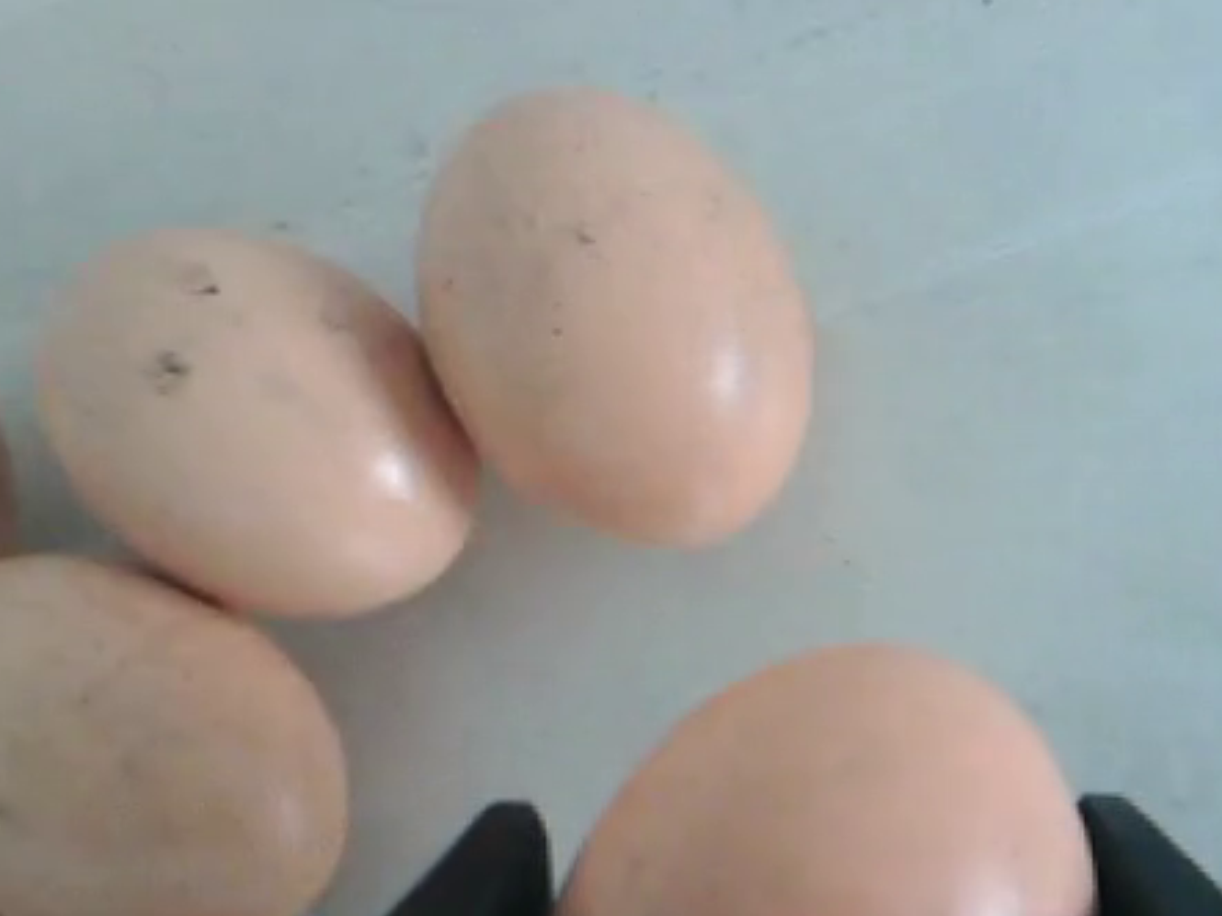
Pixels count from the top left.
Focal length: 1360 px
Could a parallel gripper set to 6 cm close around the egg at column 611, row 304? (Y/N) Y
